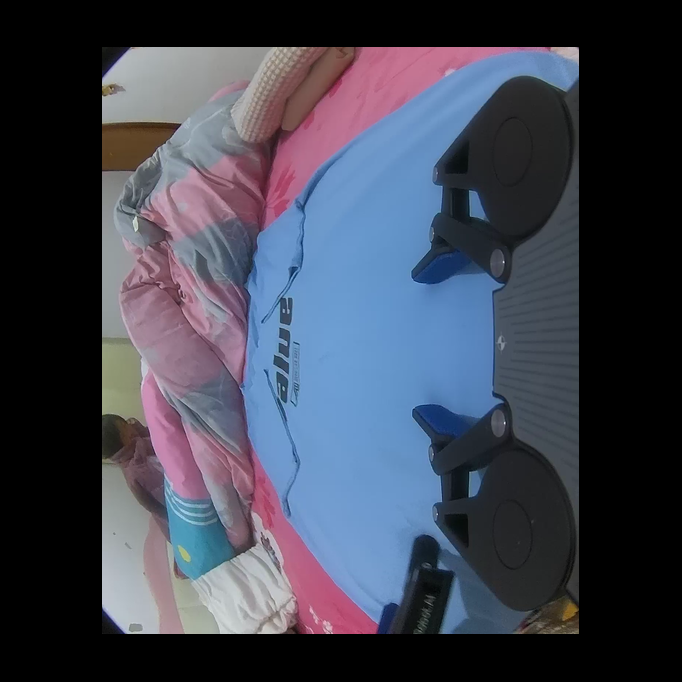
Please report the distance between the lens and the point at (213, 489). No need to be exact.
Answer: 0.52 meters
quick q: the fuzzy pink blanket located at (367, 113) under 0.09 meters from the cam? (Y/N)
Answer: N
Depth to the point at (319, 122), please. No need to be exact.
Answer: 0.32 meters
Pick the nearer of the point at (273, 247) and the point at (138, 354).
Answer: the point at (273, 247)
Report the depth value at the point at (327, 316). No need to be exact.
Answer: 0.25 meters
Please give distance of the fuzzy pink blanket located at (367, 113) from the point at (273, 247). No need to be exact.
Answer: 0.25 meters
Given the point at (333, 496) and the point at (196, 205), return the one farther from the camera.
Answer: the point at (196, 205)
